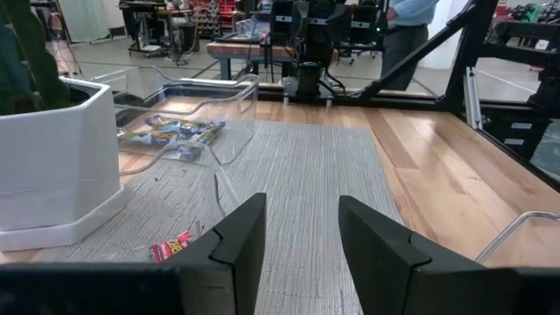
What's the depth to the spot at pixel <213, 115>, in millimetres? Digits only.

654

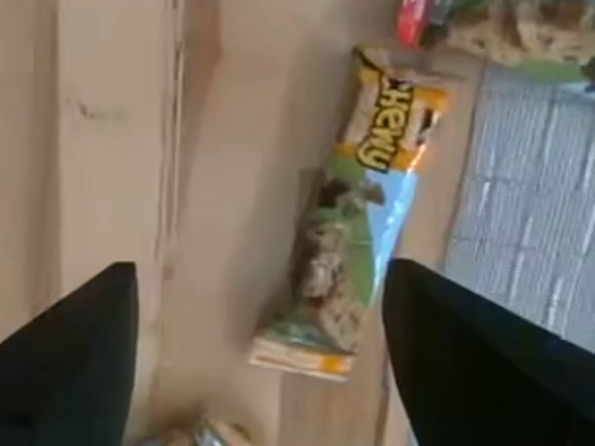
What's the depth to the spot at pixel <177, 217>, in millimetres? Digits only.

232

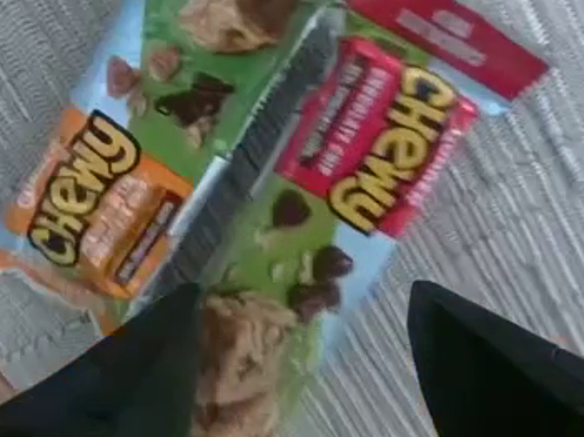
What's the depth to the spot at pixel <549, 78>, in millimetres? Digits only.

120

